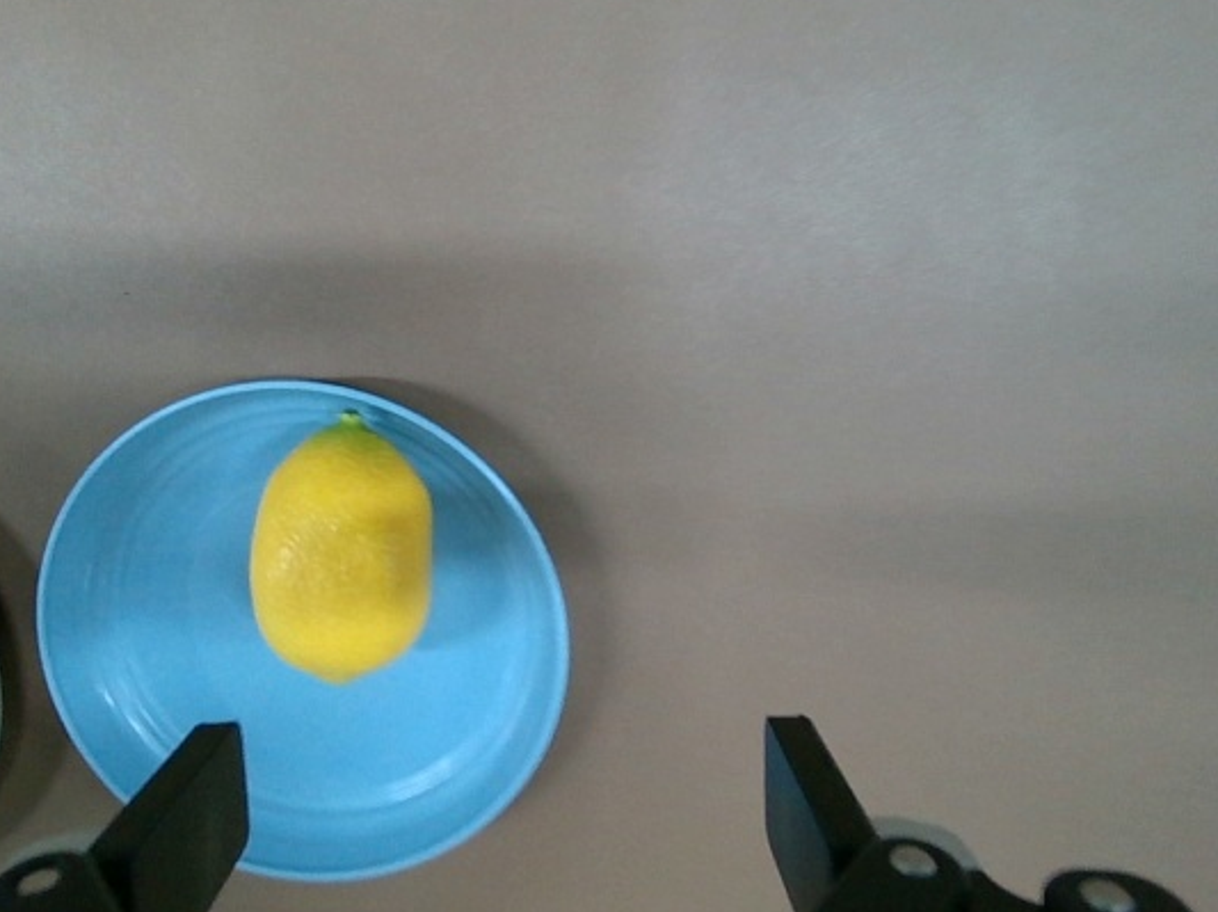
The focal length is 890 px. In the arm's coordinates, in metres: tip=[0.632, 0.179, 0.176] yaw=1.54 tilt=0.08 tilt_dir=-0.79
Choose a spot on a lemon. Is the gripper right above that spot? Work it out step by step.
Lemon: pixel (341, 554)
Going straight down, the gripper lands at: (557, 483)
Offset right in the picture ≈ -0.066 m
Offset up in the picture ≈ -0.007 m
Picture right, in the arm's axes = (cos(yaw), sin(yaw)) = (cos(1.54), sin(1.54)) = (0.031, 1.000)
Picture up, in the arm's axes = (-sin(yaw), cos(yaw)) = (-1.000, 0.031)
Move = offset right * picture right + offset up * picture up = -0.066 * (0.031, 1.000) + (-0.007) * (-1.000, 0.031) = (0.005, -0.066) m
Goal = tip + move = (0.632, 0.179) + (0.005, -0.066) = (0.637, 0.113) m
Length of the move = sqrt(0.005^2 + (-0.066)^2) = 0.066 m
Lined up (within 0.02 m)? 0.066 >= 0.02, so no
